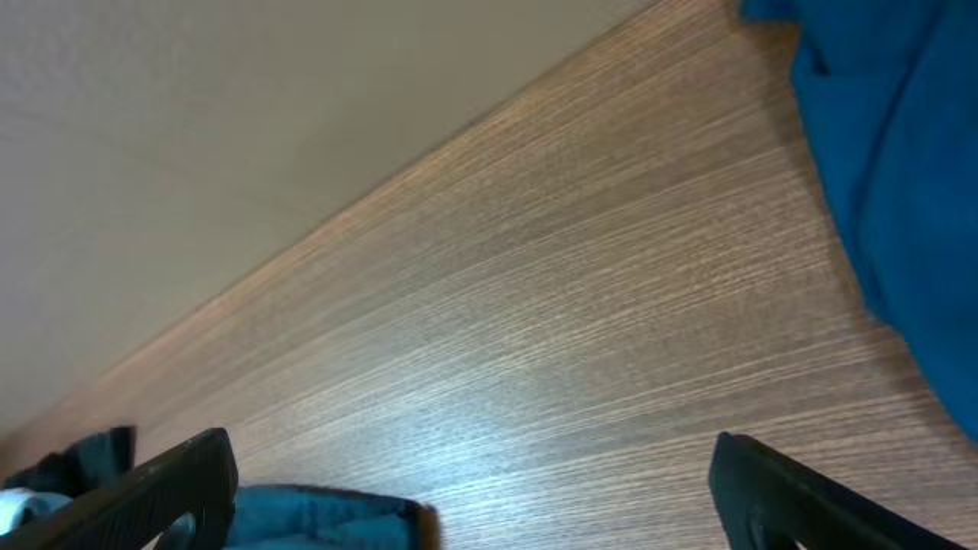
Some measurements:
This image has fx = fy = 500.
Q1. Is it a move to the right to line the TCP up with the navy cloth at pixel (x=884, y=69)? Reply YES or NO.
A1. YES

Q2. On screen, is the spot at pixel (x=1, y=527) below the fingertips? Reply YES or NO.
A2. YES

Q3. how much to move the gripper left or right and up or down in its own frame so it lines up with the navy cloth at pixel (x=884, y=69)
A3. right 0.166 metres; up 0.064 metres

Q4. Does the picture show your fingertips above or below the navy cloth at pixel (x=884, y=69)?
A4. below

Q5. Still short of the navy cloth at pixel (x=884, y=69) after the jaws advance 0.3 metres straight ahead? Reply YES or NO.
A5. NO

